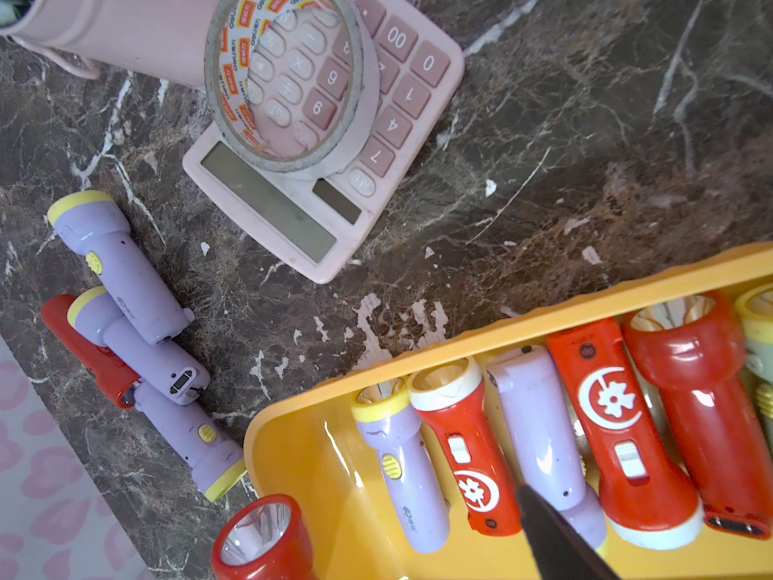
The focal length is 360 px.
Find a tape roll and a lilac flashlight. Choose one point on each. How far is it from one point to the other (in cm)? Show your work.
Tape roll: pixel (242, 20), depth: about 17.0 cm
Lilac flashlight: pixel (521, 372), depth: about 19.0 cm
Difference in the image plane: about 21.2 cm
Depth difference = 19.0 - 17.0 = 2.0 cm
Total distance = sqrt(difference in the image plane^2 + depth difference^2) = sqrt(21.2^2 + 2.0^2) = 21.3 cm
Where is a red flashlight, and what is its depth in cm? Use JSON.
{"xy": [683, 337], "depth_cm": 15.5}
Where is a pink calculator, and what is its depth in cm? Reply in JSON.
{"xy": [312, 219], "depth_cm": 21.5}
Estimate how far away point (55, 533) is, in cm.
43.1
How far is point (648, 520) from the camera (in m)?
0.182
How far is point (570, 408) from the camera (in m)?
0.204
